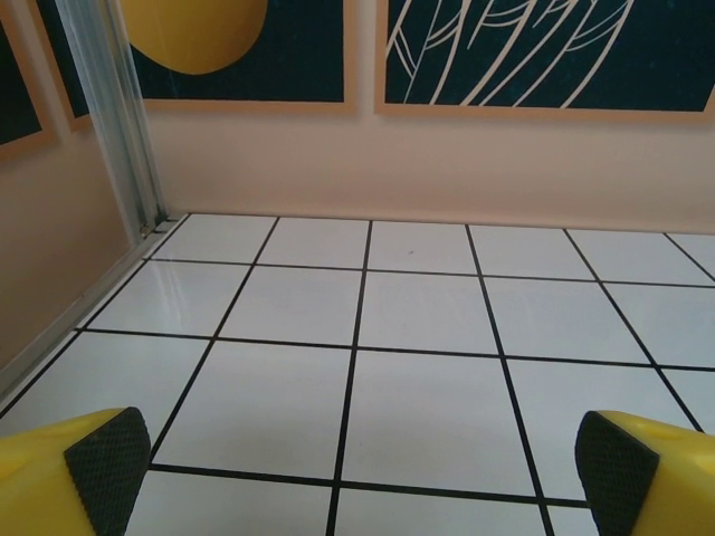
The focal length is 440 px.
please estimate depth for the point at (439, 226)
Use millimeters.
462 mm.
What is the depth value of the point at (363, 135)? Use millimeters.
467 mm.
what is distance between the point at (604, 434) and the point at (555, 305)
Use millimeters.
279 mm.
Need the camera-distance difference: the point at (555, 305) minus the point at (676, 453). Use millimeters.
273 mm.
Depth-wise, the point at (112, 503) or the point at (146, 379): which comes first?
The point at (112, 503).
Let me check the distance from the point at (112, 503) to the point at (146, 379). Use millimeters.
213 mm.
Could you estimate how far the point at (604, 434) is from the camera? Use millimeters.
87 mm.
